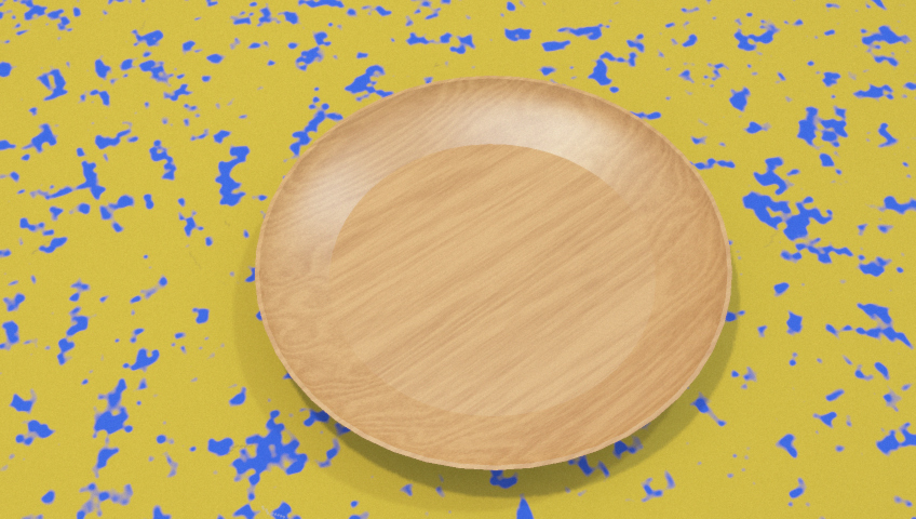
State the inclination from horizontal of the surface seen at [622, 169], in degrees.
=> 23°
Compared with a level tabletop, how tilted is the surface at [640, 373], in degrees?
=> 23°
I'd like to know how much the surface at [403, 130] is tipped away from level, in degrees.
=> 25°
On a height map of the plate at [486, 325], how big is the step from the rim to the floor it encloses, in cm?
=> 1.1 cm
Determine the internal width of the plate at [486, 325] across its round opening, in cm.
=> 14.4 cm
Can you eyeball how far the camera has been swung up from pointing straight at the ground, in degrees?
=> 34°
